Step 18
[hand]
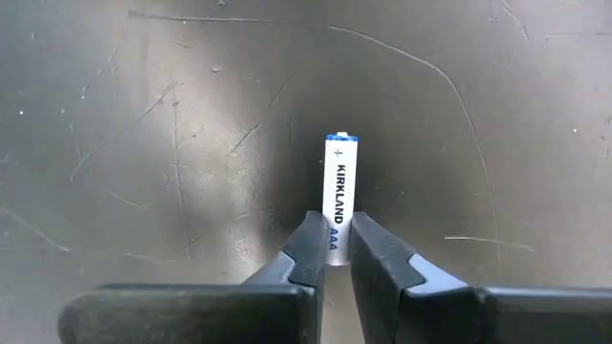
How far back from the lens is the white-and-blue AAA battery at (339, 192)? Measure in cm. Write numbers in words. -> Ten centimetres
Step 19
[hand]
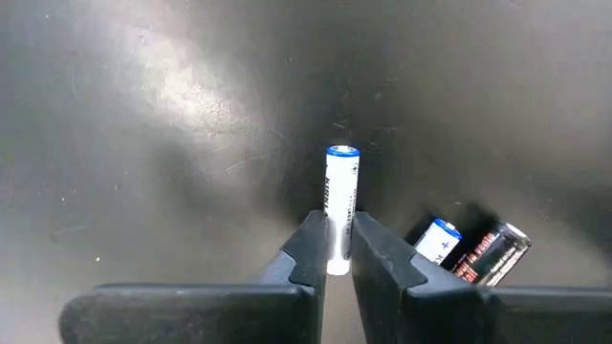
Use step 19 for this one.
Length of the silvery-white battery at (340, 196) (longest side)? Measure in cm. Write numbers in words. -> Four centimetres
